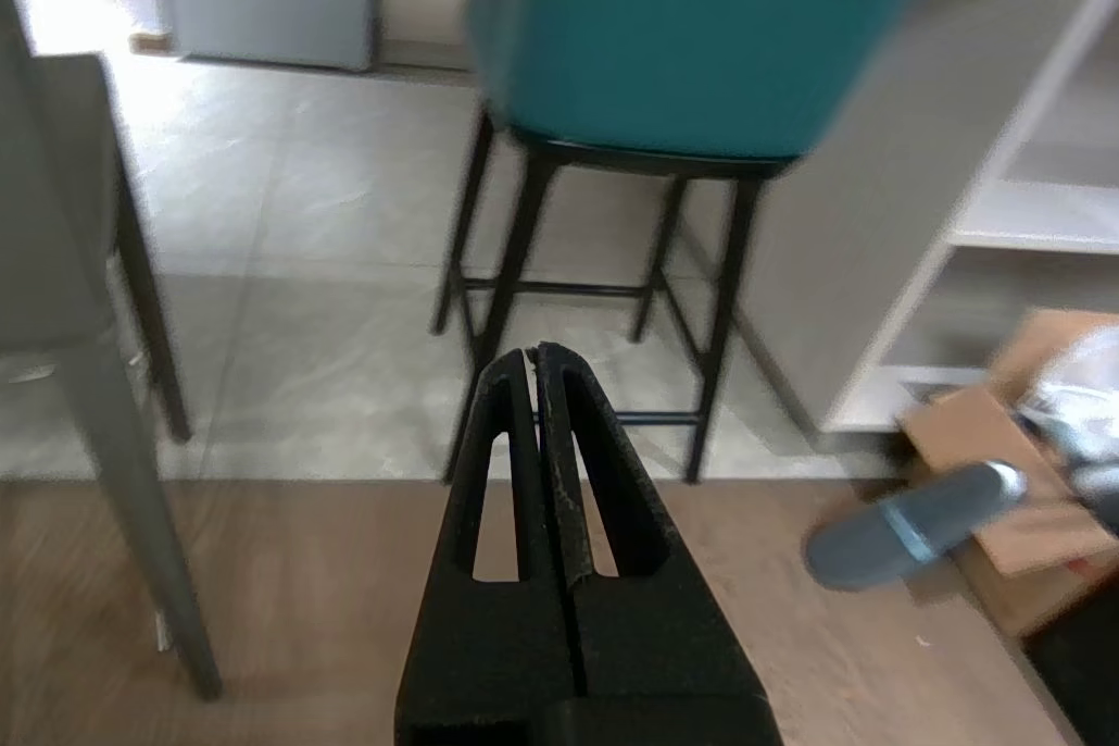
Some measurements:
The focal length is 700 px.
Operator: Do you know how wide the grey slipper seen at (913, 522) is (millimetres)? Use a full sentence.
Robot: The estimated width of the grey slipper seen at (913, 522) is 103 millimetres.
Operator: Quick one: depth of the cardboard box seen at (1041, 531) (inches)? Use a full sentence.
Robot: The cardboard box seen at (1041, 531) is at a depth of 35.1 inches.
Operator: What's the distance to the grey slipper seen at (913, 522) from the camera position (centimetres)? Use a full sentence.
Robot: Seen from the camera, the grey slipper seen at (913, 522) lies at a depth of 96.4 centimetres.
